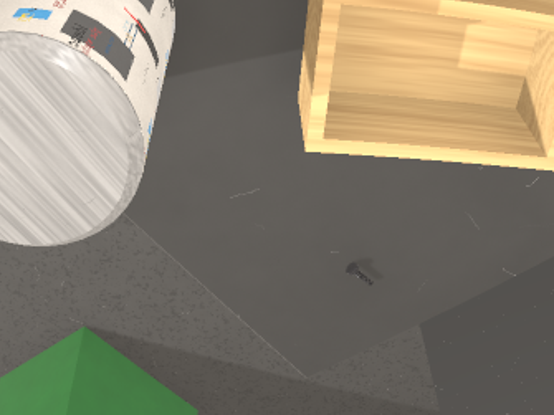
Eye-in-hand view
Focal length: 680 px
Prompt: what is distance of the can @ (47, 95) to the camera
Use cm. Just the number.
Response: 17.3

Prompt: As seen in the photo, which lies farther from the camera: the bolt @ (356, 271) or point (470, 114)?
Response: bolt @ (356, 271)

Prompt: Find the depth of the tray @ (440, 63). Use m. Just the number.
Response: 0.289

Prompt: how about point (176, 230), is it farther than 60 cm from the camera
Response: No

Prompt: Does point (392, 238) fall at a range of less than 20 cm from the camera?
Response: No

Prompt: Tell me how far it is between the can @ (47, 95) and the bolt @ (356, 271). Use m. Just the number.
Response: 0.220

